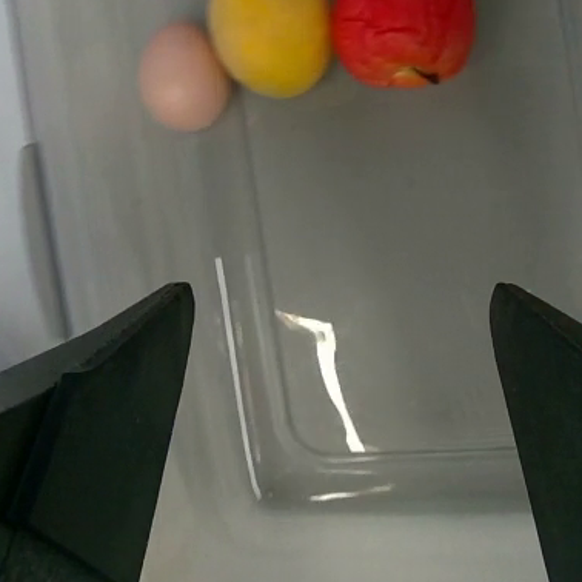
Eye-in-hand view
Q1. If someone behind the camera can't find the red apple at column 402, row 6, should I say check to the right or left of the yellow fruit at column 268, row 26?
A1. Right.

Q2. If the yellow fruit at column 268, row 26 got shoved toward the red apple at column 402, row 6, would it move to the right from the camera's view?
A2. Yes.

